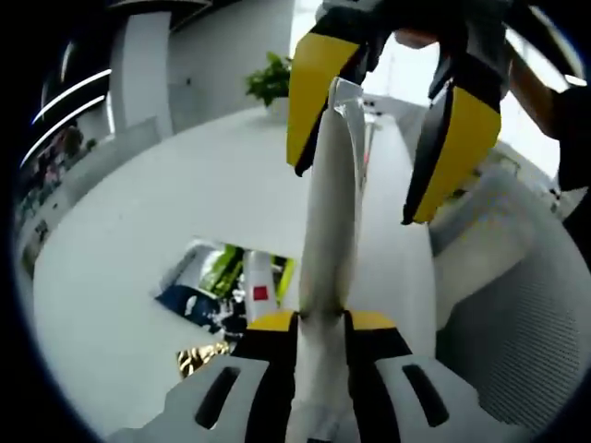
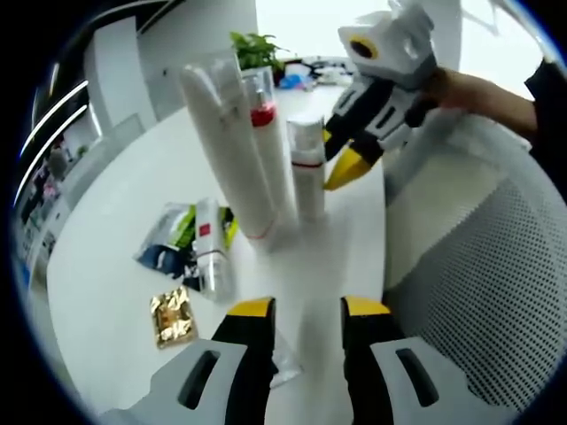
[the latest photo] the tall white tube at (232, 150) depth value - 4.0 inches
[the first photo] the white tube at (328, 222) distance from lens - 2.8 inches
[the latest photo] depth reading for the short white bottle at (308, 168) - 6.2 inches
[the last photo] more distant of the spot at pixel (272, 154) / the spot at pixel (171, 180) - the spot at pixel (171, 180)
